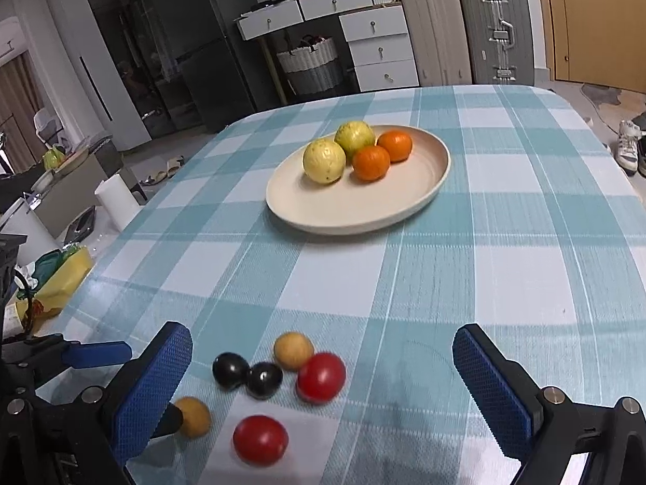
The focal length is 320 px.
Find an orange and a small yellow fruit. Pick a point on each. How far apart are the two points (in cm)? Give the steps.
Orange: at (372, 162), depth ≈ 31.0 cm
Small yellow fruit: at (196, 413), depth ≈ 17.2 cm
Difference in the image plane ≈ 23.0 cm
Depth difference = 31.0 − 17.2 = 13.8 cm
Total distance = √(difference in the image plane² + depth difference²) = √(23.0² + 13.8²) = 26.8 cm
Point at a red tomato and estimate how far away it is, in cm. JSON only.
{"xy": [260, 439], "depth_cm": 14.5}
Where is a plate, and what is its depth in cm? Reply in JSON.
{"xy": [346, 206], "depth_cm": 31.2}
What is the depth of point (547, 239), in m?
0.213
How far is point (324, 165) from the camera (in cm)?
32.2
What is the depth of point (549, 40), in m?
1.313
